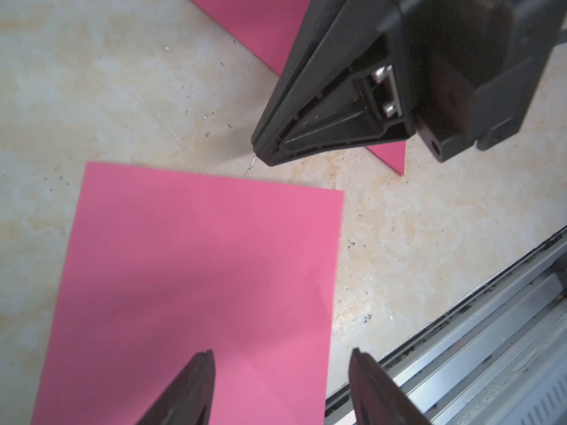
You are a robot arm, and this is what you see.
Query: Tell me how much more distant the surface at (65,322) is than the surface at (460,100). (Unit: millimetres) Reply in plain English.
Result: In this image, the surface at (65,322) is behind the surface at (460,100) by roughly 56 millimetres.
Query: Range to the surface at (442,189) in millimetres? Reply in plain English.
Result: The depth of the surface at (442,189) is 257 millimetres.
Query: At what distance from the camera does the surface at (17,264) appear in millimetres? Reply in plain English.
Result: The depth at the surface at (17,264) is 139 millimetres.
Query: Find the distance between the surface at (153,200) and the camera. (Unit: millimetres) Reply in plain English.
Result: The surface at (153,200) appears at a camera distance of 169 millimetres.
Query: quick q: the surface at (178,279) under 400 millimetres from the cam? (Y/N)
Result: Y
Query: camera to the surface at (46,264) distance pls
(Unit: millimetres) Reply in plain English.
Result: The surface at (46,264) sits 143 millimetres from the camera.
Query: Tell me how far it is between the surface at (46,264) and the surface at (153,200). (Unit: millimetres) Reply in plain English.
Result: The real-world distance between the surface at (46,264) and the surface at (153,200) is approximately 73 millimetres.
